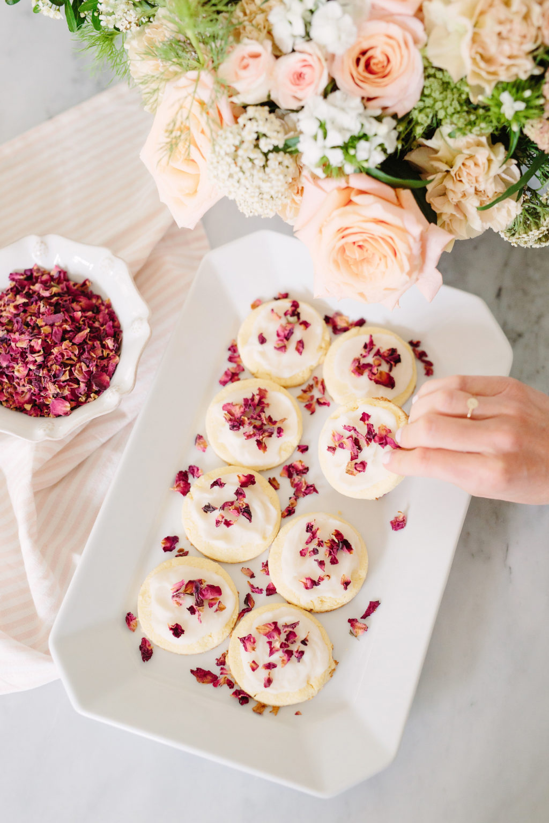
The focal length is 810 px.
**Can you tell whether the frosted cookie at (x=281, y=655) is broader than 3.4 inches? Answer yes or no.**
no

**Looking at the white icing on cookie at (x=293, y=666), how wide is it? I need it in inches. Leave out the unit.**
2.1

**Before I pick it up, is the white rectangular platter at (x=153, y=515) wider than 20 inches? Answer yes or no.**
no

